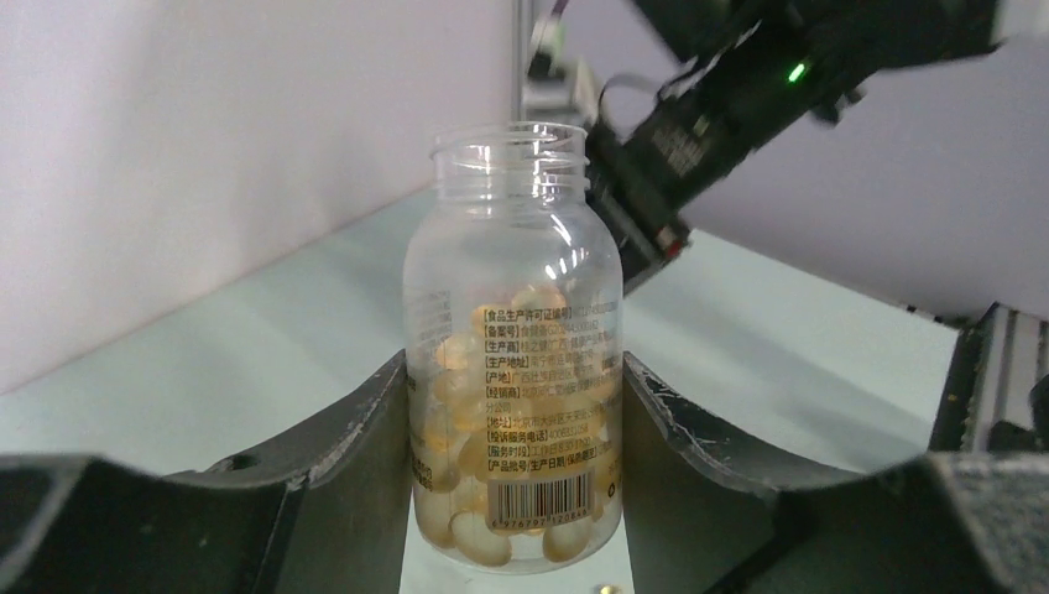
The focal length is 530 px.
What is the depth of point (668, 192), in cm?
31.1
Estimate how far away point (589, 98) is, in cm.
33.8
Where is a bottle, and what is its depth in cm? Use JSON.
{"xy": [511, 262], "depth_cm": 10.8}
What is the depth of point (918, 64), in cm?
24.8
